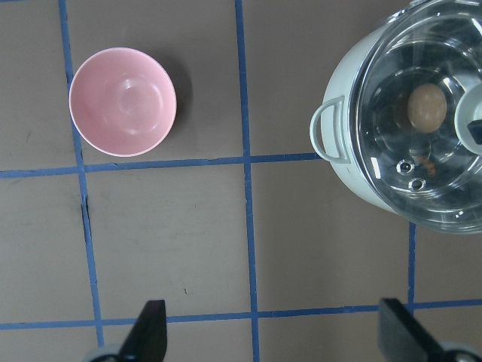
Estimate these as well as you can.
[INFO] depth at the small pink bowl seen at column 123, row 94 (cm): 47.6
[INFO] fingertip-to-tan egg seen at column 427, row 102 lateral offset (cm): 21.1 to the right
[INFO] axial distance tip to the tan egg seen at column 427, row 102 (cm): 27.5
